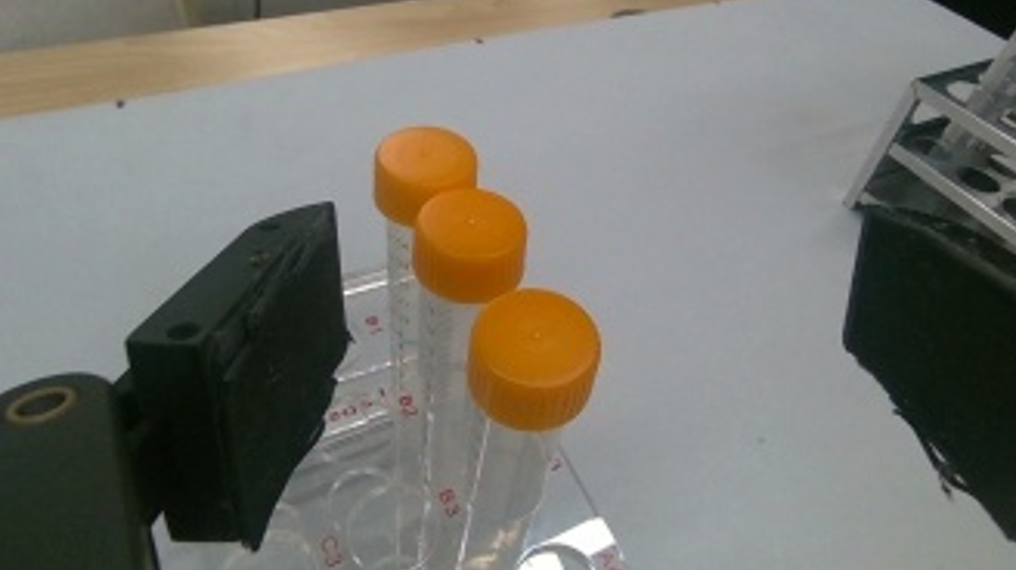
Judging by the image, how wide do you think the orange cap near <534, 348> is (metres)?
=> Roughly 0.020 metres
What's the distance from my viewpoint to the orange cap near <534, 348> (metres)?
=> Roughly 0.103 metres
